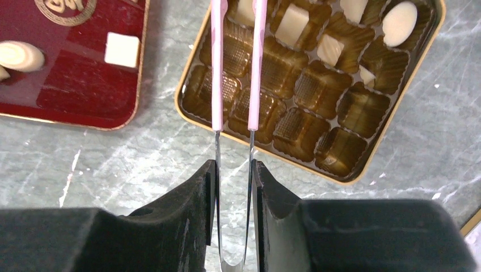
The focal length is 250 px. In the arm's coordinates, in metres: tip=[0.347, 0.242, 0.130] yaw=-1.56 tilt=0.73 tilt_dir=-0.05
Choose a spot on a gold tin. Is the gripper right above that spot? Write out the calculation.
Gold tin: pixel (368, 153)
Spot straight below the gripper: (235, 137)
Error right in the image ~ 0.122 m
Error up in the image ~ -0.009 m
Image right, in the arm's axes = (cos(yaw), sin(yaw)) = (cos(-1.56), sin(-1.56)) = (0.011, -1.000)
Image up, in the arm's axes = (-sin(yaw), cos(yaw)) = (1.000, 0.011)
Move = error right * image right + error up * image up = 0.122 * (0.011, -1.000) + (-0.009) * (1.000, 0.011) = (-0.008, -0.122) m
New position = tip + move = (0.347, 0.242) + (-0.008, -0.122) = (0.339, 0.120) m
Length of the move = sqrt((-0.008)**2 + (-0.122)**2) = 0.122 m
Lined up (within 0.02 m)? 0.122 >= 0.02, so no
